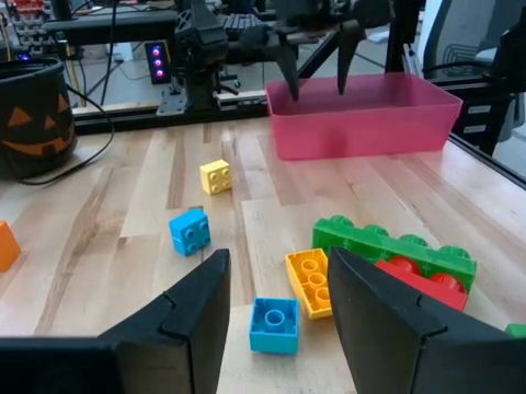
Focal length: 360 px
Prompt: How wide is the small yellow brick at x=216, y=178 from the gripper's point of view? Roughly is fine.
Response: 4cm

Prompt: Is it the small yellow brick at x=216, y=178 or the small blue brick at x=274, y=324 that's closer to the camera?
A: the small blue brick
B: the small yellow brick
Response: A

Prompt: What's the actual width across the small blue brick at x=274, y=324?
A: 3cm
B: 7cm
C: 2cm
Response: A

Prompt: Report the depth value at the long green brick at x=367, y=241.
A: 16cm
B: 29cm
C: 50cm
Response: B

